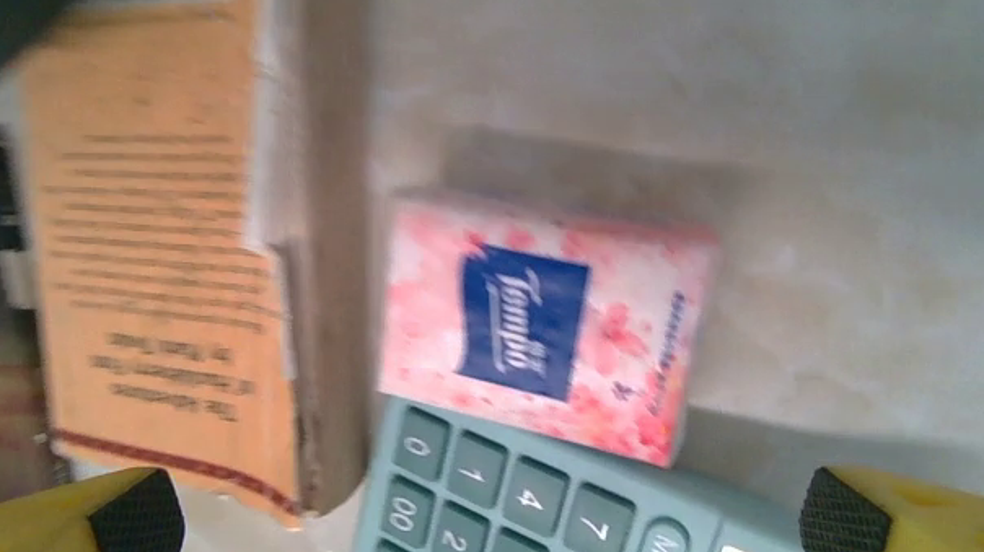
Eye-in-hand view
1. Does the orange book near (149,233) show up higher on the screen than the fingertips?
yes
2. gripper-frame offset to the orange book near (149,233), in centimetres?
left by 9.7, then up by 0.0, then forward by 9.7
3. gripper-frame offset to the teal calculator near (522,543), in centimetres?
right by 0.8, then down by 6.9, then forward by 5.1
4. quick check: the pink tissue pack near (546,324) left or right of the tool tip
right
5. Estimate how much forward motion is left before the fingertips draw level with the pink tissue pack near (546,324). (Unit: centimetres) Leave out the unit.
5.6
